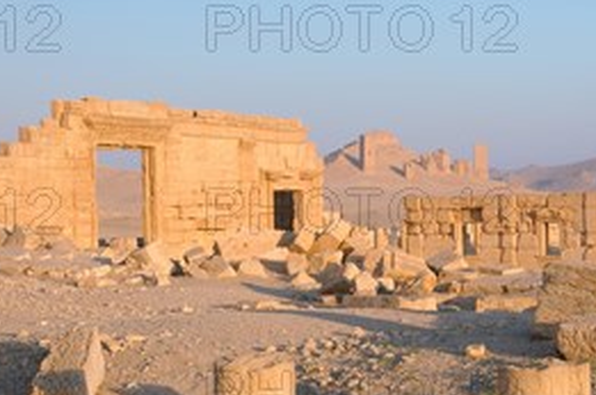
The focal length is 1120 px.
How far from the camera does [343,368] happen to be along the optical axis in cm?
972

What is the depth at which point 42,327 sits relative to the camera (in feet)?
40.4

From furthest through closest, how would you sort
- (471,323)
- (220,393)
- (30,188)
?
1. (30,188)
2. (471,323)
3. (220,393)

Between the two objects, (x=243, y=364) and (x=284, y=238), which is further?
(x=284, y=238)

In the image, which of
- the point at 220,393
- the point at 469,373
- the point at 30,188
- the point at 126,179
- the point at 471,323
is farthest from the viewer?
the point at 126,179

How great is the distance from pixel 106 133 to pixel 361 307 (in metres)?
11.0

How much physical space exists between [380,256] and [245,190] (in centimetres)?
808

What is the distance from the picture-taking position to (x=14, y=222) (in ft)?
75.9

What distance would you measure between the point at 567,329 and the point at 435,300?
511 centimetres

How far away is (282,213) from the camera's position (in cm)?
2917

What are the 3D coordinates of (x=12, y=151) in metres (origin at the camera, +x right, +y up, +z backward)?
(-5.55, 0.87, -22.94)

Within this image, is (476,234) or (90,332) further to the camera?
(476,234)

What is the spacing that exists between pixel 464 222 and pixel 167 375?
59.3ft

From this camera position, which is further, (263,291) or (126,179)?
(126,179)

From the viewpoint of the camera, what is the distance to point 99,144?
957 inches

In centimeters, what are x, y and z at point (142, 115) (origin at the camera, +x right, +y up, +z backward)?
(-325, 172, -2448)

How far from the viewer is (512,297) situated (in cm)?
1394

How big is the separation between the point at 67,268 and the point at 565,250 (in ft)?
40.2

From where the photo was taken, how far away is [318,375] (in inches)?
378

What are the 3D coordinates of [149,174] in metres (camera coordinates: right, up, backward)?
(-3.18, 0.47, -24.91)

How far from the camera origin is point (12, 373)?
10.6m

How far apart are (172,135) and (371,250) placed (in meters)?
5.76

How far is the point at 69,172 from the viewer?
78.3 ft
